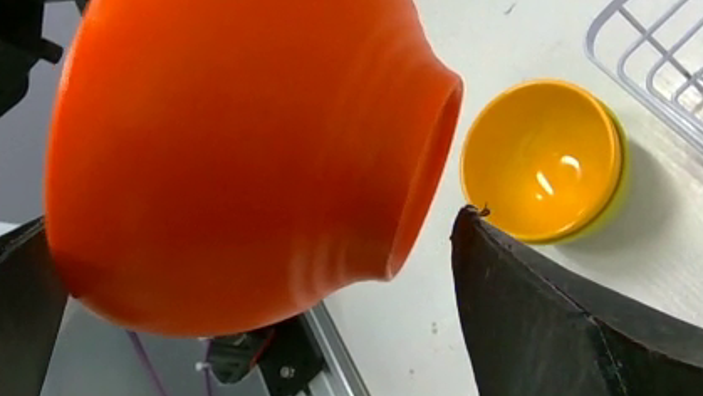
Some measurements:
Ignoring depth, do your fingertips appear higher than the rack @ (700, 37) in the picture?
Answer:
No.
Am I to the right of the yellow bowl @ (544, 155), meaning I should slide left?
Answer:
No.
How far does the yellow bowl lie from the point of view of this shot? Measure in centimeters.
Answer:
The estimated depth of the yellow bowl from the camera is 48.0 centimeters.
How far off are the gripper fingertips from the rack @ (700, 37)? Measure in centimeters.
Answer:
The gap from the gripper tips to the rack @ (700, 37) is around 43.5 centimeters.
